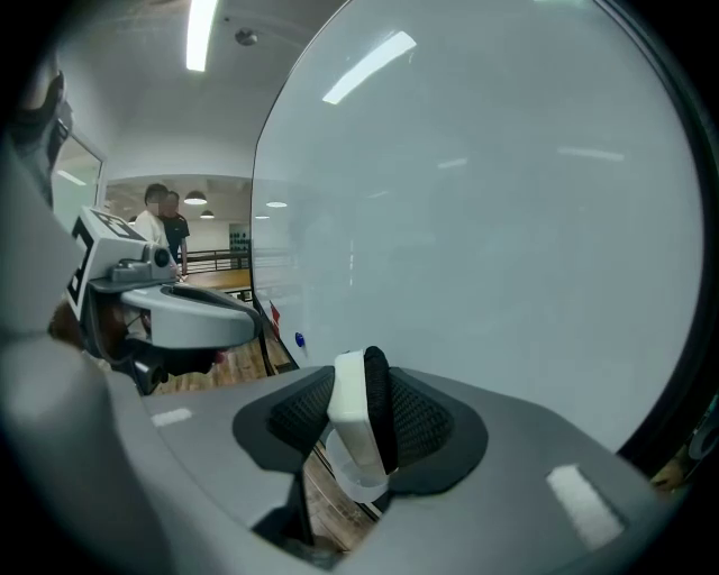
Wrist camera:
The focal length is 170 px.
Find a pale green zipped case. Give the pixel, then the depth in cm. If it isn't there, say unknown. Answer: unknown
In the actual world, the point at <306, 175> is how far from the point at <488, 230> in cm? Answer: 26.2 centimeters.
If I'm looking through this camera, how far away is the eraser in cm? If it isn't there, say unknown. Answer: 8.5 centimeters.
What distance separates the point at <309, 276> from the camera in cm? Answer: 25.4 centimeters.
